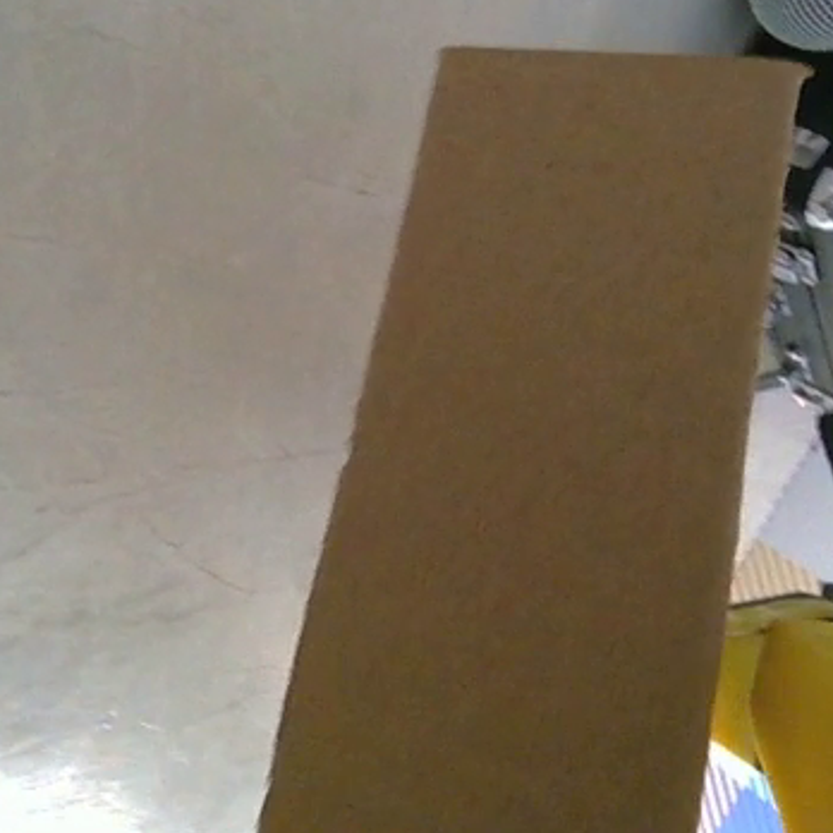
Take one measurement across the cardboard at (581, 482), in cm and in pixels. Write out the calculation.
True span ≈ 3.8 cm
Opposite edges: (353, 450), (735, 505)
Span in pixels = sqrt((735 - 353)^2 + (505 - 450)^2) = 386 px
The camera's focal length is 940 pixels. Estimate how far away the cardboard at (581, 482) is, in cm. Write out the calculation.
Depth = focal length * true span / span in pixels = 940 * 3.8 / 386 = 9.3 cm
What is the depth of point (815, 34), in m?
0.305
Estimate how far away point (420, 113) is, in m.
0.242
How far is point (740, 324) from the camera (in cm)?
9.3
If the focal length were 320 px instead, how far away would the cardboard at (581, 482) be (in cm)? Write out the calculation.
Depth = focal length * true span / span in pixels = 320 * 3.8 / 386 = 3.2 cm
